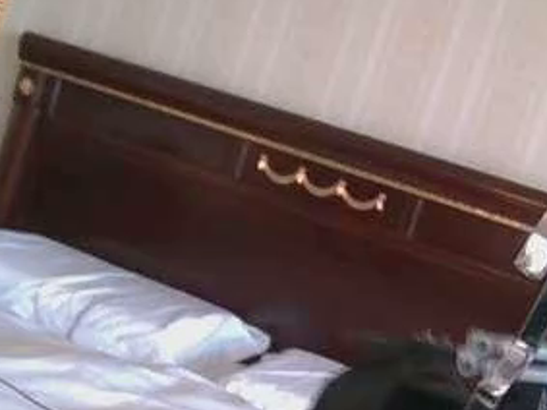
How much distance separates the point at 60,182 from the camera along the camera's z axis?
2.249 meters

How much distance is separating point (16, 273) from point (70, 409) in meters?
0.797

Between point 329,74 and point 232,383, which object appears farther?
point 329,74

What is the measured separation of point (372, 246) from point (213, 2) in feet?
2.645

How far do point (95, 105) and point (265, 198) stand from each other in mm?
577

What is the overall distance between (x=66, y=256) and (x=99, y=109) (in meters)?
0.427

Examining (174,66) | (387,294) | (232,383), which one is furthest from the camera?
(174,66)

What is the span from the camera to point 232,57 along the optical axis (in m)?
2.099

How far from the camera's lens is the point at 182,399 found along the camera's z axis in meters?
1.200

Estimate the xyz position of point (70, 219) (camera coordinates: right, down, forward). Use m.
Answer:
(-0.547, 0.047, 2.224)

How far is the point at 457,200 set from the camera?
174.3cm

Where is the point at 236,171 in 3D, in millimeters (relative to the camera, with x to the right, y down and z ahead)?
(-86, -82, 2004)

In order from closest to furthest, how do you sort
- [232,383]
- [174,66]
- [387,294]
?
[232,383], [387,294], [174,66]

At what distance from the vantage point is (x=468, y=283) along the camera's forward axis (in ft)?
5.637

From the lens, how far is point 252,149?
1987mm

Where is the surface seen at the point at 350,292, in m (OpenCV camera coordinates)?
(0.190, 0.215, 1.846)

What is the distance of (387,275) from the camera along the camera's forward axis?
5.933 feet

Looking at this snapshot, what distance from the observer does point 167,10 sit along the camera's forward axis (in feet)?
7.228

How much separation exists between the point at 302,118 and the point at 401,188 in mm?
312

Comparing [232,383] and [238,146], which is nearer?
[232,383]

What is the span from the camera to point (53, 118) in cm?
227.3

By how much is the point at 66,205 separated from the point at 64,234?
80 mm
